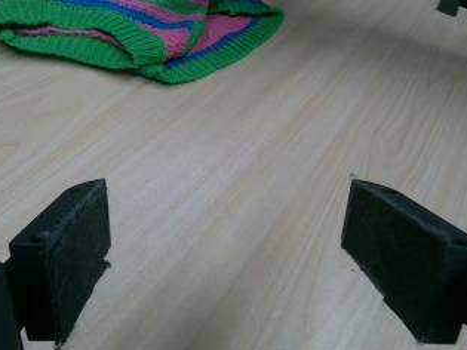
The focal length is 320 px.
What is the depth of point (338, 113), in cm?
22.3
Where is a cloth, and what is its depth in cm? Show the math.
Pixel: (169, 40)
Edge pixels: (5, 41), (263, 41)
Apparent size = 263 - 5 = 258 px
Actual size ≈ 18.6 cm
Depth = focal length * actual size / apparent size = 320 * 18.6 / 258 = 23.1 cm
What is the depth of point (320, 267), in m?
0.15
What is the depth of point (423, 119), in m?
0.23
